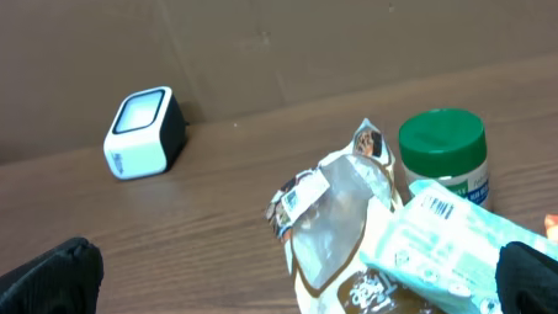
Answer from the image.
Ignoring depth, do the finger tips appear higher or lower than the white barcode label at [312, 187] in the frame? In the frame, the finger tips appear lower than the white barcode label at [312, 187].
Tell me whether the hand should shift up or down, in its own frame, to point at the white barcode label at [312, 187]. Move down.
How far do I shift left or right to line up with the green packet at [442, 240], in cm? 8.4 cm to the right, roughly.
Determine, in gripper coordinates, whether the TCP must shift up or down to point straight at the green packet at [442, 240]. You'd move down.
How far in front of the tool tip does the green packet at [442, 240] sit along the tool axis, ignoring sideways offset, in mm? 121 mm.
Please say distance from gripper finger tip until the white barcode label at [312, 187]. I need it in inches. approx 11.2 in
